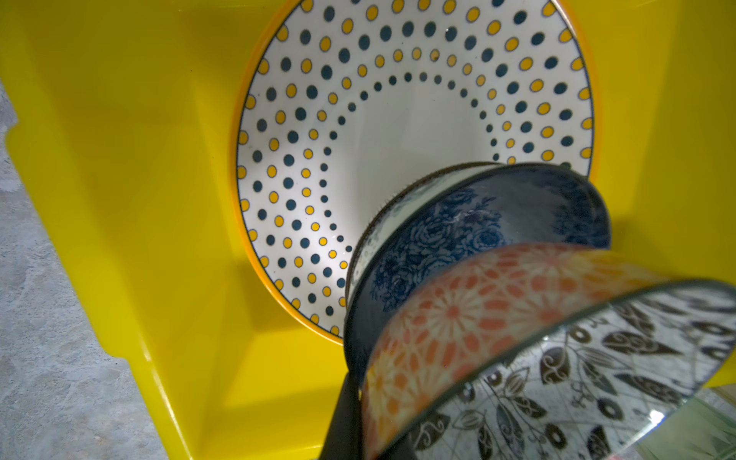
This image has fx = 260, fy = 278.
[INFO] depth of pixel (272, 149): 13.8 cm
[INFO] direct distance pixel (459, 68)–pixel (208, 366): 21.7 cm
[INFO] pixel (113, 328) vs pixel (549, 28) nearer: pixel (113, 328)
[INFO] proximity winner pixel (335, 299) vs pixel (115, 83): pixel (115, 83)
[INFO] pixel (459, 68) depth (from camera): 14.7 cm
